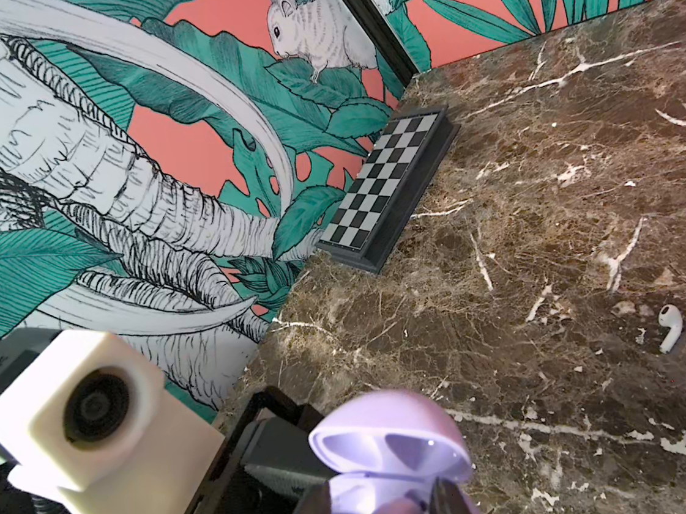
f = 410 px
The spot at pixel (560,63) appears at a camera distance of 52.6 cm.
The actual distance between the spot at pixel (12,65) and the spot at pixel (587,327) is close to 67.7 cm.
The distance of the spot at pixel (560,63) from the spot at pixel (633,421) is about 43.8 cm.
The depth at the spot at pixel (633,421) is 27.3 cm.
Of the two, the spot at pixel (587,327) and the spot at pixel (89,261), the farther is the spot at pixel (89,261).
The segment joining the spot at pixel (89,261) and the spot at pixel (120,103) has a length of 20.5 cm.
